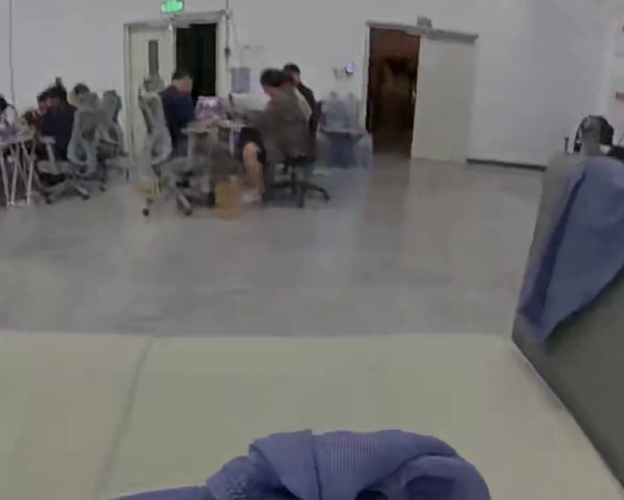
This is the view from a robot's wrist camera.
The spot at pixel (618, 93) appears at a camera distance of 240 inches.
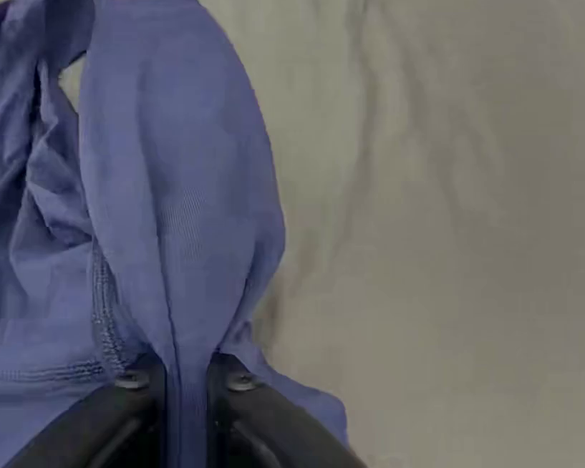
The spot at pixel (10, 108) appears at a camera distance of 8 inches.
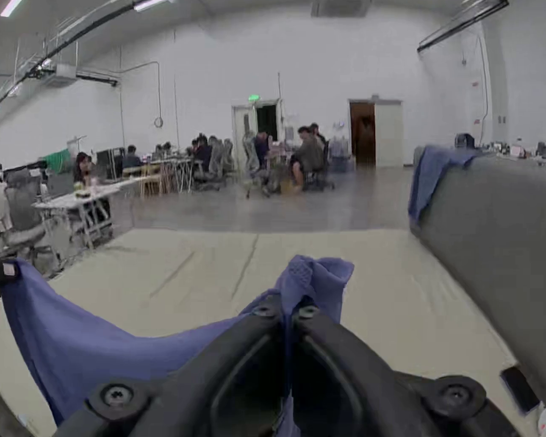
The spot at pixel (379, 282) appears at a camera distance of 35 inches.
